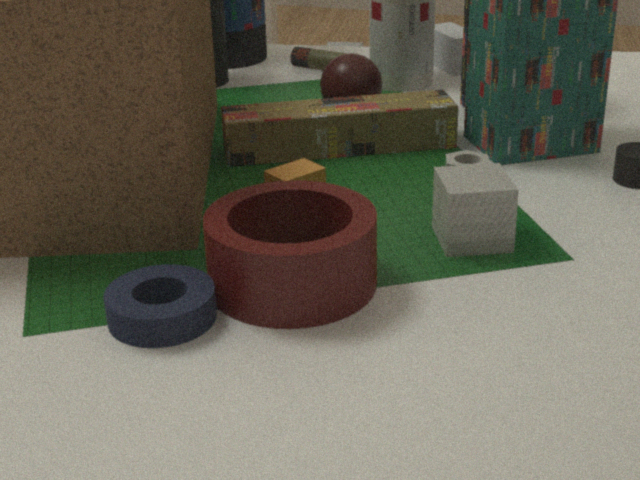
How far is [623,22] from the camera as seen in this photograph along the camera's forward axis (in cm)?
361.1

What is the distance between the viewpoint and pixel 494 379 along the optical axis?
50.0 centimetres

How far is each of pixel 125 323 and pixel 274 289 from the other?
0.09 meters

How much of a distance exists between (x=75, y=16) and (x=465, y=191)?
0.859ft

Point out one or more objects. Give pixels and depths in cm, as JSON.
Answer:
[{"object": "box", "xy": [339, 127], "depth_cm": 76.8}]

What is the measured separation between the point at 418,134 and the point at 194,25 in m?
0.21

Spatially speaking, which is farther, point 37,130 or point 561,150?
point 561,150

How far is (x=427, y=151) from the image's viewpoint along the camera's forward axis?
78.9 cm

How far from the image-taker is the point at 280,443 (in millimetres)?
457

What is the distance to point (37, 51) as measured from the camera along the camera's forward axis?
0.57 m

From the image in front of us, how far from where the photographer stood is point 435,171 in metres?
0.64

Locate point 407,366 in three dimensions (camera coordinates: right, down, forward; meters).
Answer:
(0.047, 0.068, 0.512)

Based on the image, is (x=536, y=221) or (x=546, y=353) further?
(x=536, y=221)

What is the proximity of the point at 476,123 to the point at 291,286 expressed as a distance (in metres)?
0.31

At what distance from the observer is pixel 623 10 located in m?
3.59

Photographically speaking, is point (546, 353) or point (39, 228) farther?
point (39, 228)

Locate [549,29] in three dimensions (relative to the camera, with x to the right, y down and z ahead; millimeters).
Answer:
(173, -159, 717)

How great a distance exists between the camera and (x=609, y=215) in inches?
26.50
